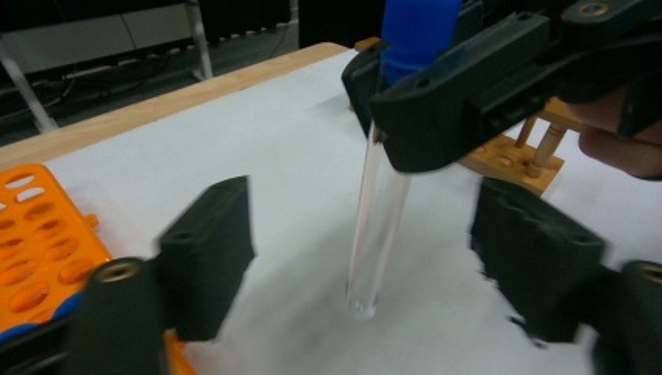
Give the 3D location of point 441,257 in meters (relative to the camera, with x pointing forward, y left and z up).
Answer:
(0.271, -0.089, -0.056)

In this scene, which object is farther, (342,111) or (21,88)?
(21,88)

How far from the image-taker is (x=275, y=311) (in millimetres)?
230

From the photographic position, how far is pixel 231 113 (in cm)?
42.1

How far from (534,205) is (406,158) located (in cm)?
3.2

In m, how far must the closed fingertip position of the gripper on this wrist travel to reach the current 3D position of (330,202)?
0.200

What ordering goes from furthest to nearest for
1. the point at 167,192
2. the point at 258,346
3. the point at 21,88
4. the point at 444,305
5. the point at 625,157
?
the point at 21,88 > the point at 167,192 > the point at 444,305 > the point at 258,346 > the point at 625,157

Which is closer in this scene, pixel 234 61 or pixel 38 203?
pixel 38 203

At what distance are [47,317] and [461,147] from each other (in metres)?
0.212

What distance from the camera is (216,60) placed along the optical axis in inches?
81.25

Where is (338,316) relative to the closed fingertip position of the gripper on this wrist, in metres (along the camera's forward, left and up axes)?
(0.117, 0.005, -0.081)

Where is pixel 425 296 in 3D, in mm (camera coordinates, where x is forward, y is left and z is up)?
(244, -69, -79)

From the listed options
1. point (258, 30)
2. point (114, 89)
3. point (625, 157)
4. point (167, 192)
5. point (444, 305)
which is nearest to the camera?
point (625, 157)

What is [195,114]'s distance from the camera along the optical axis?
0.413m

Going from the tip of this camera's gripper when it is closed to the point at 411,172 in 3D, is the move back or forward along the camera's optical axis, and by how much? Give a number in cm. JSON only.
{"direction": "back", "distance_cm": 2.8}

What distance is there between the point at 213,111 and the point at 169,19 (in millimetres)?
1463

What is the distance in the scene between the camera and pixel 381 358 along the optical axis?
0.690 ft

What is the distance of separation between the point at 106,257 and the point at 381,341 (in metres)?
0.178

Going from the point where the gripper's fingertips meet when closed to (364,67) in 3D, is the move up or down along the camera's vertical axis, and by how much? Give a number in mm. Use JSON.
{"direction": "up", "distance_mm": 37}

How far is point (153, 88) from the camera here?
1.756 meters

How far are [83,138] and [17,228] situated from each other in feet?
0.745

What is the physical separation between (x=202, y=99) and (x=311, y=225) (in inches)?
11.91

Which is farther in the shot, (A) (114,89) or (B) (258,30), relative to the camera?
(B) (258,30)

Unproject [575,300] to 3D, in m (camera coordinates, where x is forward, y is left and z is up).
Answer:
(0.067, -0.049, -0.023)

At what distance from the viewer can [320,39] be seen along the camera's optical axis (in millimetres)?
1460

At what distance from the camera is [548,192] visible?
33.8cm

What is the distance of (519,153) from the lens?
14.13 inches
